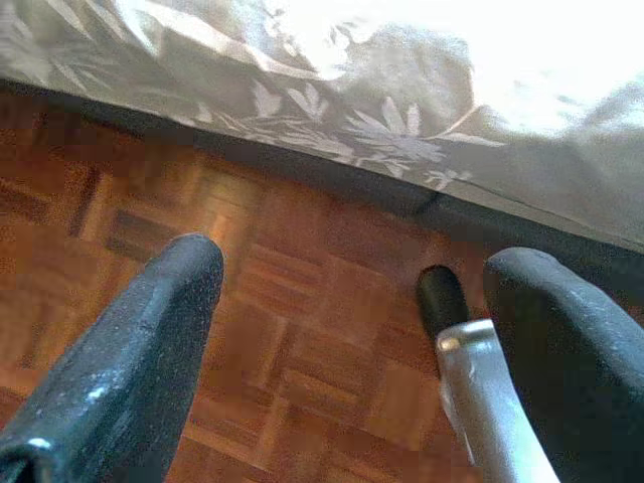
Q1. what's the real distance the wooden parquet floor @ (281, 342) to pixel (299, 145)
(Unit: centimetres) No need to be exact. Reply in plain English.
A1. Pixel (299, 145) lies at a distance from the wooden parquet floor @ (281, 342) of about 40 centimetres.

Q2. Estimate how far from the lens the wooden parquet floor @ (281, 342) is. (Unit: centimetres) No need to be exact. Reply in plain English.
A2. From where the picture was taken, the wooden parquet floor @ (281, 342) is about 69 centimetres away.

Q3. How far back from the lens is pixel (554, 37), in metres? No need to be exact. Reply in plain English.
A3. The distance from the camera to pixel (554, 37) is 0.24 metres.

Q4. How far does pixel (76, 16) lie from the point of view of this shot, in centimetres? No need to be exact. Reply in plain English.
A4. Measured from the camera, pixel (76, 16) is 31 centimetres away.

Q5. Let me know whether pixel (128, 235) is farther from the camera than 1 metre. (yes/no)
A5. No

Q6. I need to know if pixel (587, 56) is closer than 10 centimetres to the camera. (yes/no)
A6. No

